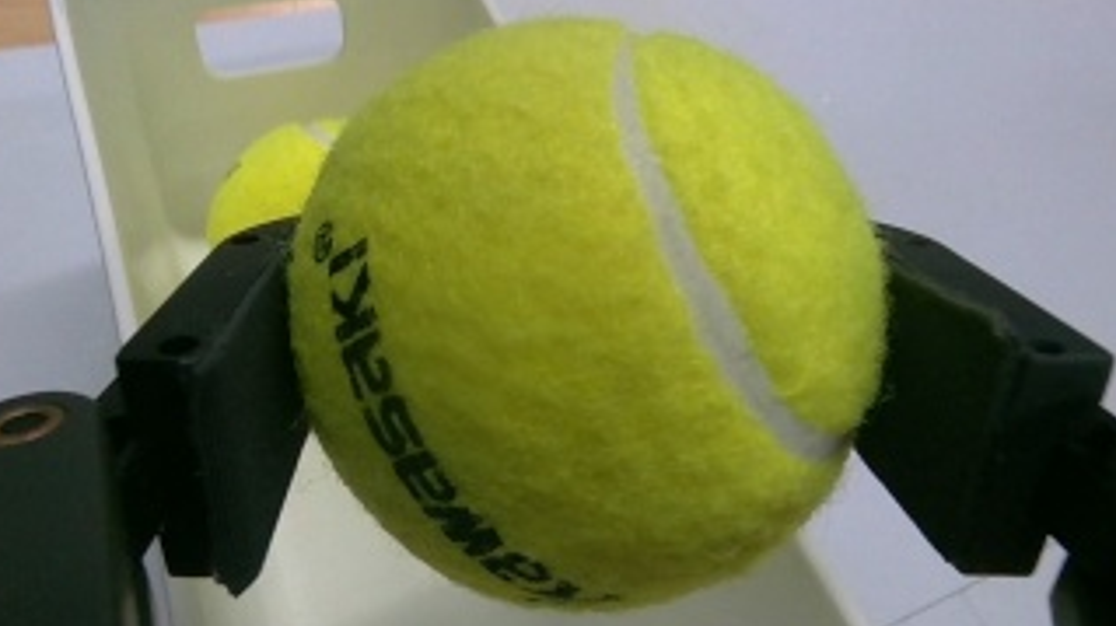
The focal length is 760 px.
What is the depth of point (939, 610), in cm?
21.7
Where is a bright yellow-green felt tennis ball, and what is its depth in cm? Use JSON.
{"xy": [589, 306], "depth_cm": 5.5}
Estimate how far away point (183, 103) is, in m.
0.22
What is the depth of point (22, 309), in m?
0.23
